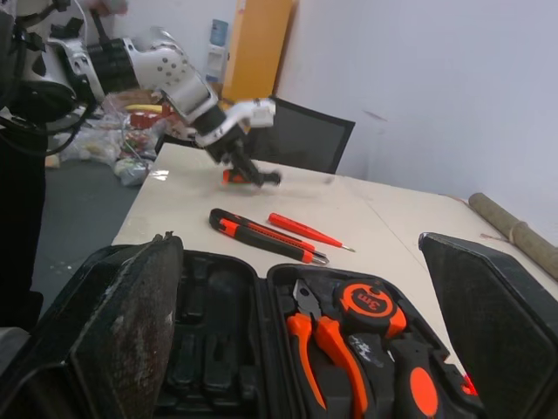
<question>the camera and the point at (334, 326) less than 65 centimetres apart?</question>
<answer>Yep.</answer>
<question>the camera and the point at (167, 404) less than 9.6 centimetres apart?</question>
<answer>Nope.</answer>
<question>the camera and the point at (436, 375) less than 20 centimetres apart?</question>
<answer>Nope.</answer>
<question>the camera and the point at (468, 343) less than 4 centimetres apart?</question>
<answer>Nope.</answer>
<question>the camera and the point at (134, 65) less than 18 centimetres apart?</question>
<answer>Nope.</answer>
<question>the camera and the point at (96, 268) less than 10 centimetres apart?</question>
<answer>Yep.</answer>
